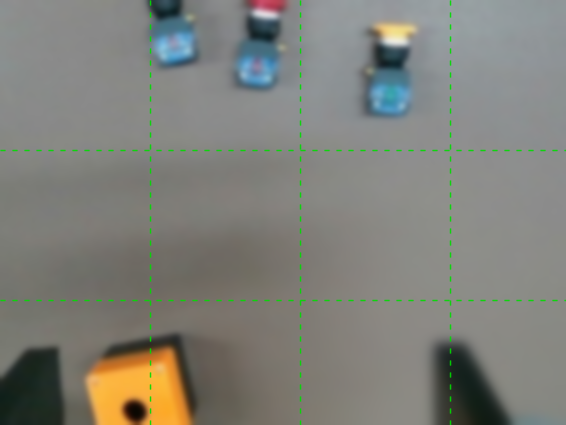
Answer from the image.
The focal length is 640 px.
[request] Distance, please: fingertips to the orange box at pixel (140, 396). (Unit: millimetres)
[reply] 437 millimetres
